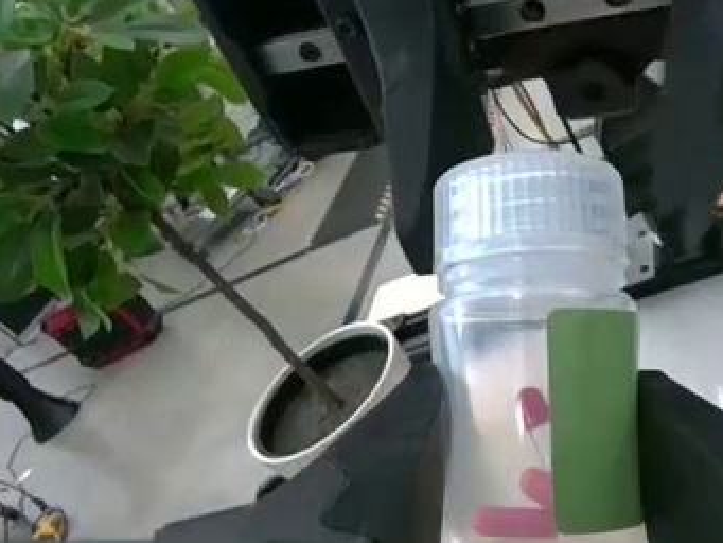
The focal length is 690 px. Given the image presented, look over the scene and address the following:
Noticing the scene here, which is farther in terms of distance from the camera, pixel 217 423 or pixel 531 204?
pixel 217 423

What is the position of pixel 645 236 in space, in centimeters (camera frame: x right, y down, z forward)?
(25.3, -3.1, 58.1)

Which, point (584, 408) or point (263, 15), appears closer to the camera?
point (584, 408)

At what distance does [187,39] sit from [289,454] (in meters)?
0.288

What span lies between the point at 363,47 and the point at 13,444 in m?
3.912

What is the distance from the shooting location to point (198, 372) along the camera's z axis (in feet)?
10.490

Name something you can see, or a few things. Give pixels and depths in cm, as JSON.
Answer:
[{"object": "white-capped bottle", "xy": [533, 401], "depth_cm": 9.7}]

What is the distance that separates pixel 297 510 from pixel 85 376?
4.127 metres

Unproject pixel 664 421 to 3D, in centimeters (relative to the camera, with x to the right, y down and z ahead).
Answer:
(3.8, 1.9, 8.2)

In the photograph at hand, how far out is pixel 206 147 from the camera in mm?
413

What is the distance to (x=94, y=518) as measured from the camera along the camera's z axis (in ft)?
9.023

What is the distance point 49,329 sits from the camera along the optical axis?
12.594ft

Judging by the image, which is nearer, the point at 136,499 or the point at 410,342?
the point at 410,342

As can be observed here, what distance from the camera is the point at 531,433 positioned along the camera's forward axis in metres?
0.096

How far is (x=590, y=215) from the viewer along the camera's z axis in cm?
10.2

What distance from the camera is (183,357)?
11.208ft

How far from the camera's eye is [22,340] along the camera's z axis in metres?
4.256

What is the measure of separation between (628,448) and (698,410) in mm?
15
